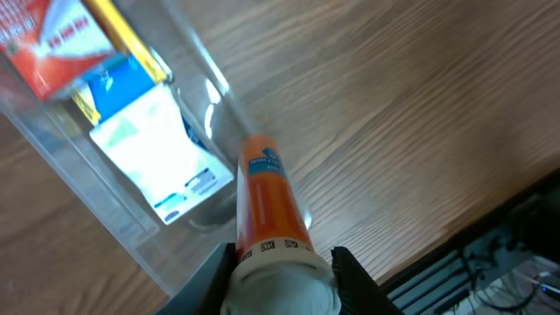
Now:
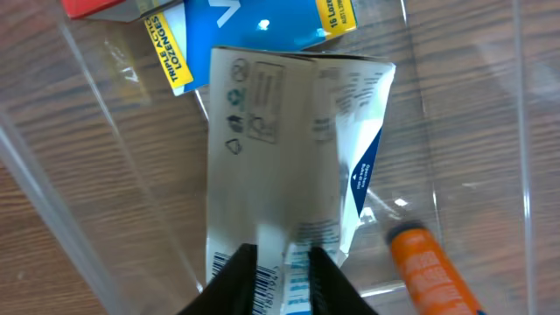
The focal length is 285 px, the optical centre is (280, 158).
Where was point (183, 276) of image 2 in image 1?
[130, 242]
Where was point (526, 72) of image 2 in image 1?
[260, 70]
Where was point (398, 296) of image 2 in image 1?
hidden
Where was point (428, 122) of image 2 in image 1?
[229, 105]
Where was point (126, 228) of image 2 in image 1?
[85, 220]
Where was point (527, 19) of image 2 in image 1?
[248, 50]
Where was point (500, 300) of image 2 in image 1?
[316, 190]
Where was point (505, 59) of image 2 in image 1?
[248, 67]
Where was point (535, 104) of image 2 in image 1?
[273, 83]
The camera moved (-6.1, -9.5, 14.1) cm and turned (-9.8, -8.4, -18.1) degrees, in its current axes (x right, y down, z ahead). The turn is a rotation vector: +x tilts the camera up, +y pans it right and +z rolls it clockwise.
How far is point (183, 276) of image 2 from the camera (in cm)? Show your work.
Match in image 1: (130, 242)
Lens distortion: small
Corrected for the turn = (130, 242) rotated by (9.8, 8.4, 18.1) degrees = (172, 148)
Disparity in y = 148 − 276 = -128 px
Pixels from centre = 148 − 158 = -10 px
Depth = (focal length × move down − pixels from centre × move ahead) / disparity = (285 × (-9.5) − (-10) × 14.1) / (-128) = (-2707.5 − (-141)) / (-128) = -2566.5 / (-128) = 20.1 cm
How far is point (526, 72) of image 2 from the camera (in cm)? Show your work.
Match in image 1: (260, 70)
Lens distortion: small
Corrected for the turn = (260, 70) rotated by (9.8, 8.4, 18.1) degrees = (340, 18)
Disparity in x = 340 − 526 = -186 px
Pixels from centre = 340 − 280 = 60 px
Depth = (focal length × move right − pixels from centre × move ahead) / disparity = (285 × (-6.1) − 60 × 14.1) / (-186) = (-1738.5 − 846) / (-186) = -2584.5 / (-186) = 13.9 cm
